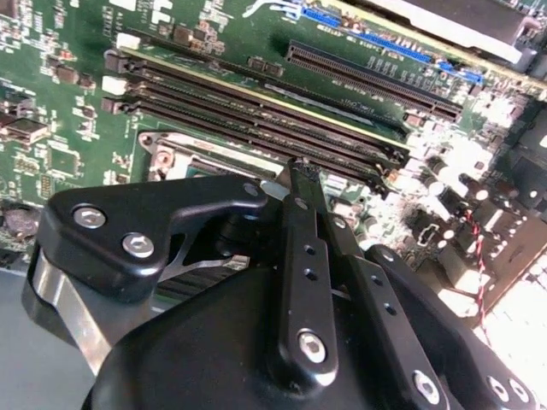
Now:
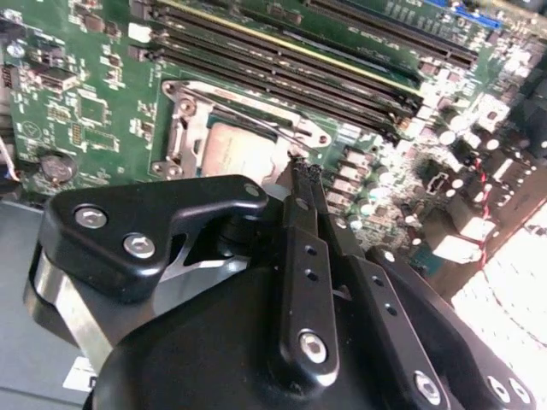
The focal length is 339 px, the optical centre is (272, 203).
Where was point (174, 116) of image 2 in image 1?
[151, 168]
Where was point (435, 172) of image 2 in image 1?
[425, 224]
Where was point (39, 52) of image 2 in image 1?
[6, 104]
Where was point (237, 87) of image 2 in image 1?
[217, 139]
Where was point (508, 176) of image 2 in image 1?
[500, 226]
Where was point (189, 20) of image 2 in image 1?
[167, 73]
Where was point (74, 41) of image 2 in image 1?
[45, 92]
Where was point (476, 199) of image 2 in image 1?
[469, 250]
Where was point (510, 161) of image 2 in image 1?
[501, 212]
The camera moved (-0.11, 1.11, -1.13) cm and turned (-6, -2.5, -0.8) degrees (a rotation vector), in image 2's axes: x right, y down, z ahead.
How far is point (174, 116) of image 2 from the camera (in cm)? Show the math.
Match in image 1: (151, 168)
Lens distortion: small
Corrected for the turn = (151, 168) rotated by (6, 2.5, 0.8) degrees = (166, 131)
Disparity in y = 131 - 116 = 15 px
Pixels from centre = 131 - 203 = -72 px
Depth = (focal length * move down - pixels from centre * move ahead) / disparity = (339 * 1.11 - (-72) * (-1.13)) / 15 = (376.29 - 81.36) / 15 = 294.93 / 15 = 19.7 cm
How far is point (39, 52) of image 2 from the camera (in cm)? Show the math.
Match in image 1: (6, 104)
Lens distortion: small
Corrected for the turn = (6, 104) rotated by (6, 2.5, 0.8) degrees = (22, 64)
Disparity in x = 22 - 39 = -17 px
Pixels from centre = 22 - 272 = -250 px
Depth = (focal length * move right - pixels from centre * move ahead) / disparity = (339 * (-0.11) - (-250) * (-1.13)) / (-17) = (-37.29 - 282.5) / (-17) = -319.79 / (-17) = 18.8 cm
